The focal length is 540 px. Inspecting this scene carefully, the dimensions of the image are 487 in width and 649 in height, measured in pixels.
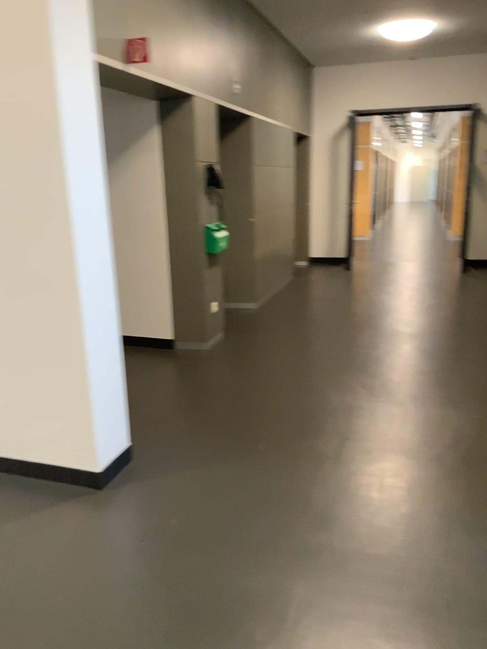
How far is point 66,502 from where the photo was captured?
2531 mm

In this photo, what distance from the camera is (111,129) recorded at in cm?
437

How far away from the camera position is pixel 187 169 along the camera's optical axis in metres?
4.40

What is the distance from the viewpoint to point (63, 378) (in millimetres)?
2537

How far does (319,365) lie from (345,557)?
2.25 m

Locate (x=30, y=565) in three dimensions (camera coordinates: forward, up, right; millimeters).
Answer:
(2107, -951, -838)

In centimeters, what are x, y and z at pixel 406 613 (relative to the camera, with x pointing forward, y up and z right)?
(183, -99, 55)

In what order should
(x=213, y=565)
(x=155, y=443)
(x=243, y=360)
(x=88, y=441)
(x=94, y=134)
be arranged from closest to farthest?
(x=213, y=565)
(x=94, y=134)
(x=88, y=441)
(x=155, y=443)
(x=243, y=360)

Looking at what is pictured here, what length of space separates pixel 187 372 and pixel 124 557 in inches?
83.6

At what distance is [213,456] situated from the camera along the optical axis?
2.91 m

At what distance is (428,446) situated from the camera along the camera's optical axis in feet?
9.68

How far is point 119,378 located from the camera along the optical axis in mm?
2826

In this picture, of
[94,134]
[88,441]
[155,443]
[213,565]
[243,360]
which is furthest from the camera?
[243,360]

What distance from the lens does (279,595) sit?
192 cm

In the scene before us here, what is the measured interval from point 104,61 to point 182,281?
77.1 inches

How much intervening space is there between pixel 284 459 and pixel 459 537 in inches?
37.2

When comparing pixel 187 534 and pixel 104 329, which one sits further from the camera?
pixel 104 329

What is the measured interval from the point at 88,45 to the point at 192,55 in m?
2.01

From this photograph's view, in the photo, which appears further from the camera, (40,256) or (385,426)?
(385,426)

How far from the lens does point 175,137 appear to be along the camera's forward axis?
169 inches

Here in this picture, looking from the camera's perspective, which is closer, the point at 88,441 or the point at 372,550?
the point at 372,550

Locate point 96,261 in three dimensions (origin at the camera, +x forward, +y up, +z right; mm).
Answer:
(2523, 288, -694)

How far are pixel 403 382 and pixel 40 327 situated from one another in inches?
99.0
